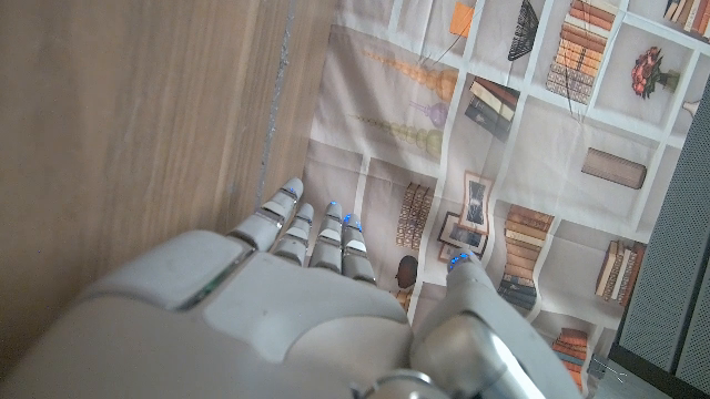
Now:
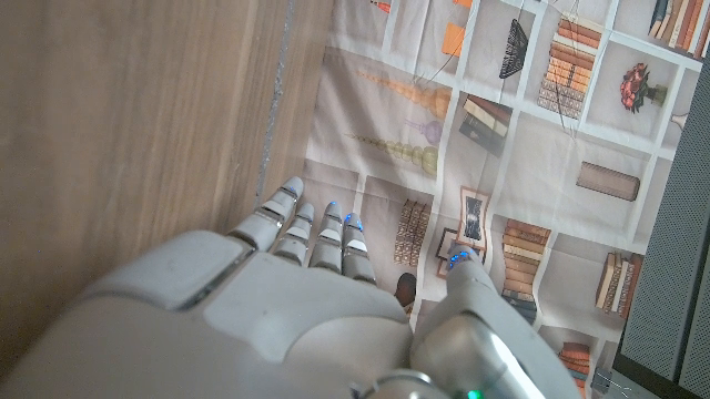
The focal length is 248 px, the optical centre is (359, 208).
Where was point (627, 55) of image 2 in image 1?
[640, 39]
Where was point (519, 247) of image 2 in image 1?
[521, 233]
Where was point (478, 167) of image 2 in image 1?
[483, 152]
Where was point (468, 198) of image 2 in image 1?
[472, 183]
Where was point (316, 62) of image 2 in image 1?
[321, 42]
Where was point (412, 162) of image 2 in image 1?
[416, 145]
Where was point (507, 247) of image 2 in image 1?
[509, 233]
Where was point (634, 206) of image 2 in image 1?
[639, 195]
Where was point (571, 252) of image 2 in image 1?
[573, 239]
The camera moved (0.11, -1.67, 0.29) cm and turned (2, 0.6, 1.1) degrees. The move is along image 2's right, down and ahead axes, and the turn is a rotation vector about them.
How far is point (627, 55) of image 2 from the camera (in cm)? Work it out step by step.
Same point in image 1: (640, 39)
Lens distortion: small, but non-square pixels can throw off triangulation
Depth ≈ 52.6 cm
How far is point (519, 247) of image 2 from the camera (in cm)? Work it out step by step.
Same point in image 1: (521, 233)
Lens distortion: small
Without the rotation = (521, 233) rotated by (-2, -0.6, -1.1) degrees = (518, 238)
Parallax in y = 238 - 247 = -9 px, too small to triangulate
Depth ≈ 55.3 cm
